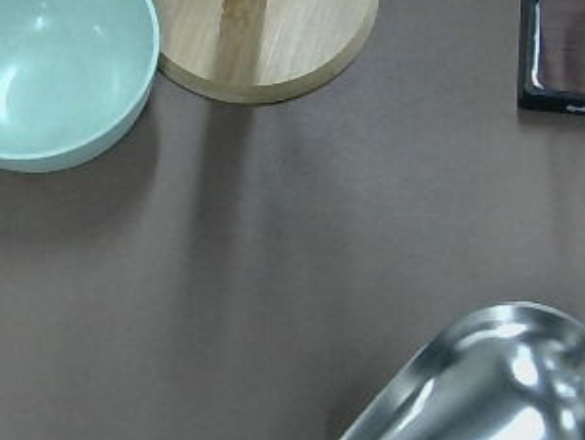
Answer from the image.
- pixel <178, 348> distance from viewpoint: 45 centimetres
- pixel <525, 84> distance from viewpoint: 50 centimetres
- pixel <548, 114> distance from viewpoint: 51 centimetres
- pixel <237, 0> distance from viewpoint: 52 centimetres
- pixel <211, 222> distance from viewpoint: 48 centimetres
- pixel <529, 91> distance from viewpoint: 50 centimetres
- pixel <334, 16> z-depth: 52 centimetres
